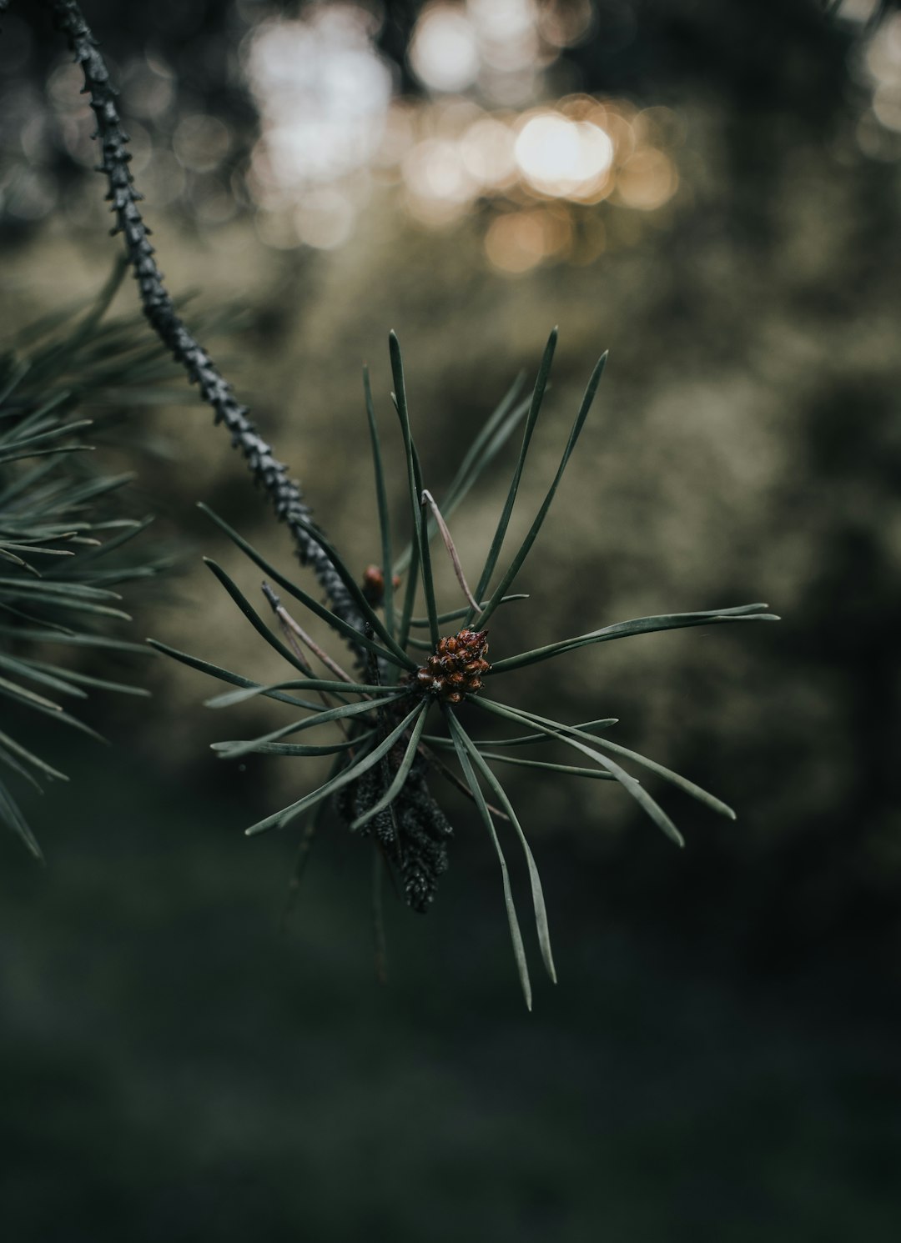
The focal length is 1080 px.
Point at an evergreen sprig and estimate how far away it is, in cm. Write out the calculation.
Position in the image: (443, 679)
Opposite edges: (394, 336), (423, 908)
Size in the image = sqrt((423 - 394)^2 + (908 - 336)^2) = 573 px
Real size: about 9.5 cm
Depth = focal length * real size / size in the image = 1080 * 9.5 / 573 = 17.9 cm
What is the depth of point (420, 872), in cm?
17.7
